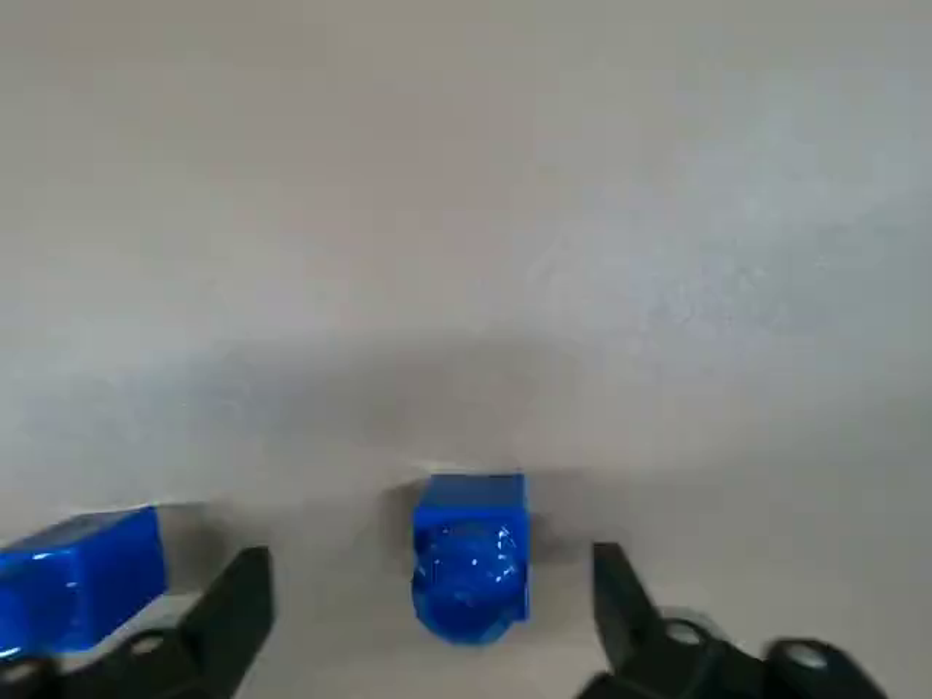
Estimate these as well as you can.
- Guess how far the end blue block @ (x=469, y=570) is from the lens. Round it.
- 14 cm.
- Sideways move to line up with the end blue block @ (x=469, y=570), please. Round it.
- Right by 1 cm.
